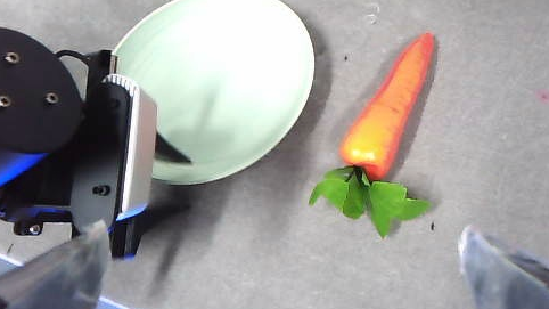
- How far must the jaws travel forward to reach the level of the carrot near <388, 104> (centimeters)? A rough figure will do.
- approx. 25 cm
- Tell me the sideways distance I'd have to cover to line up with the carrot near <388, 104>. Answer in centimeters. A rough figure will do.
- 7 cm right
